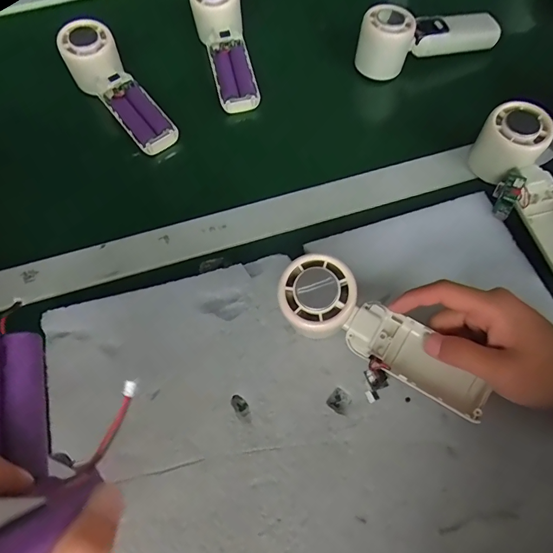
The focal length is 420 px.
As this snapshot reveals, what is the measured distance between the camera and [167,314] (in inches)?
13.78

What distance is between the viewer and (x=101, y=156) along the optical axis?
604 mm

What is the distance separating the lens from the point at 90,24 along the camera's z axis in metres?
0.453

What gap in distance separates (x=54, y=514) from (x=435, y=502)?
236 millimetres

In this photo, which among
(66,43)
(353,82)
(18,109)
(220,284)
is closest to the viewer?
(220,284)

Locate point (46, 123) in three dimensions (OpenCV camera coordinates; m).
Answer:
(-0.318, -0.211, 0.594)

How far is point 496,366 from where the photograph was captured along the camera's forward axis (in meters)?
0.267

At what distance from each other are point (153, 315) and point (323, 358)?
143 millimetres

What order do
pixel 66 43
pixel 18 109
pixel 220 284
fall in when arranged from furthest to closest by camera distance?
pixel 18 109, pixel 66 43, pixel 220 284

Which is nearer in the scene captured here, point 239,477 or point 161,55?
point 239,477

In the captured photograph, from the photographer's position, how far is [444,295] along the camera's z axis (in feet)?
0.925

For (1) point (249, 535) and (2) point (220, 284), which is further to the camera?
(2) point (220, 284)

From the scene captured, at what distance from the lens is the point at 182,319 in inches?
13.76

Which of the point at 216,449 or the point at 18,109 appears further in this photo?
the point at 18,109

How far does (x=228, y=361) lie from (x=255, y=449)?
69mm

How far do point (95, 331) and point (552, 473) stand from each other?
352 millimetres

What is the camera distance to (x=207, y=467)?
0.300m

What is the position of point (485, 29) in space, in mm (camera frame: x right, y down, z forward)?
(238, -281, 475)

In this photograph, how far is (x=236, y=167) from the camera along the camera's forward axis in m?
0.545

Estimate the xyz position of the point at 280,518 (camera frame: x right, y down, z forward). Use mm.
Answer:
(3, 163, 284)

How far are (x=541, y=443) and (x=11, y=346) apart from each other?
32.8cm

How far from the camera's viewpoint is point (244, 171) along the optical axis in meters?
0.554

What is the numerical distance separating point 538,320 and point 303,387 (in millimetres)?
169
